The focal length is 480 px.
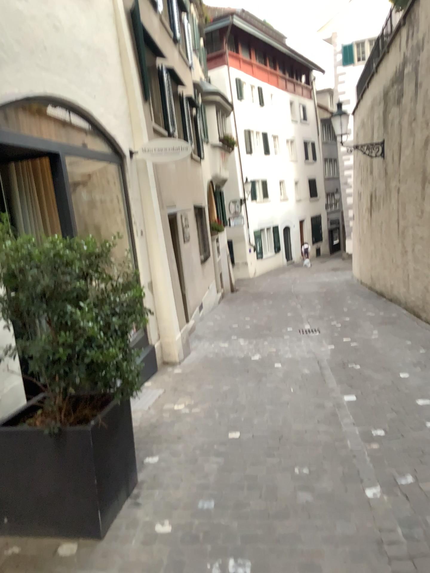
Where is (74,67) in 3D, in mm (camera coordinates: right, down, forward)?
(-1284, -1970, 4305)

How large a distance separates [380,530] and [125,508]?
4.61ft

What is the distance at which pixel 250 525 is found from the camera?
2518mm

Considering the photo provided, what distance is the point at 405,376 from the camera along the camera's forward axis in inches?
190

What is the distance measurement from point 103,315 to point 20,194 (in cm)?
243

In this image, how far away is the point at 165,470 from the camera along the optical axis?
321 centimetres

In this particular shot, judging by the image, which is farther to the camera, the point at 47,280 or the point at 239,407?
the point at 239,407

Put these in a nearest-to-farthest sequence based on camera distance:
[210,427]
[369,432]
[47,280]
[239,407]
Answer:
[47,280] → [369,432] → [210,427] → [239,407]

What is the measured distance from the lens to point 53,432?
2391mm

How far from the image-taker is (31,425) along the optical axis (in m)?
2.55

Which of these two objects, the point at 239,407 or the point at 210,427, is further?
the point at 239,407

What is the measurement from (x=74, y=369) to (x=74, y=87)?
289cm

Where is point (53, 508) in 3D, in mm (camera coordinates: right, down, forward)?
(-859, 1183, 2521)

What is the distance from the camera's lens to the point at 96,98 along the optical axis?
4773 mm

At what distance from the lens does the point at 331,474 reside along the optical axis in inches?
119

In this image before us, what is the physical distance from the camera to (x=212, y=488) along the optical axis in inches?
115

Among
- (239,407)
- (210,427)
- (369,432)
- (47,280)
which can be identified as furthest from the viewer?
(239,407)

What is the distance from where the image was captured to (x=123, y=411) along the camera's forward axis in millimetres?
2832

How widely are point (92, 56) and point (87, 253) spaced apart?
3160mm

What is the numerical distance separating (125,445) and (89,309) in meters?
0.93

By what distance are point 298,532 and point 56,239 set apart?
1.97 meters

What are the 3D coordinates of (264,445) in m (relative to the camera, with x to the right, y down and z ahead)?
(0.36, 1.18, 3.51)
